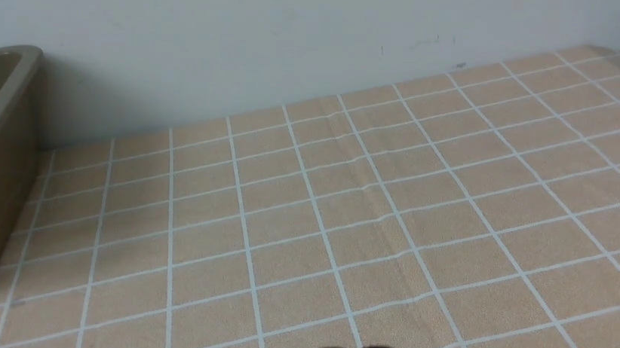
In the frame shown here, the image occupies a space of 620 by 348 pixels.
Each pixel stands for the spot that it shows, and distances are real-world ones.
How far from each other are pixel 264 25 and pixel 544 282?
316 millimetres

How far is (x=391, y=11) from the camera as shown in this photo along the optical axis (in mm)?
569

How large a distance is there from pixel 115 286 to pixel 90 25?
23.3 centimetres

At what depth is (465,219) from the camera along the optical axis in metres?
0.409

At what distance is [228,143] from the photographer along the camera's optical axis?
544 millimetres

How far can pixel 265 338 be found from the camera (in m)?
0.347

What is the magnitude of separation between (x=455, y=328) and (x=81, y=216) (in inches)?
10.95

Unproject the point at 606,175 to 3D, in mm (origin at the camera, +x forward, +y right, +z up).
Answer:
(427, 187, -1)

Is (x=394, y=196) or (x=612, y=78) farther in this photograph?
(x=612, y=78)

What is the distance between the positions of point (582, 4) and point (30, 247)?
47.7 cm

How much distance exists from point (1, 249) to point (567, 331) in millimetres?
347

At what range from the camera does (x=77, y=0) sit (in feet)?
1.747

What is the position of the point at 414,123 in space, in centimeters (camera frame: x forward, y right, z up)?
(52.8, 8.1, 3.9)

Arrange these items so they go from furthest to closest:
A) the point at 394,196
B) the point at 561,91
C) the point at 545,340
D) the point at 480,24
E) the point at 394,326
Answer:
1. the point at 480,24
2. the point at 561,91
3. the point at 394,196
4. the point at 394,326
5. the point at 545,340

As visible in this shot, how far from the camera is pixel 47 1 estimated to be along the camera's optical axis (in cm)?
53.0

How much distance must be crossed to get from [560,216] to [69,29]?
0.386m

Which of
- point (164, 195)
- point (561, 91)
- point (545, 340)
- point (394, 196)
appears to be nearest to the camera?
point (545, 340)

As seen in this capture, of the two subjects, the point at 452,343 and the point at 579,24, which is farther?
the point at 579,24

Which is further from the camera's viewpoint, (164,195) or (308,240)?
(164,195)

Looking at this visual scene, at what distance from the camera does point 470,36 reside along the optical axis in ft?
1.932

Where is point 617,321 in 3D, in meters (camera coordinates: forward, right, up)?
(0.321, 0.147, -0.071)

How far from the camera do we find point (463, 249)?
384 mm

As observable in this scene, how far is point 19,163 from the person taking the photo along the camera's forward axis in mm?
490
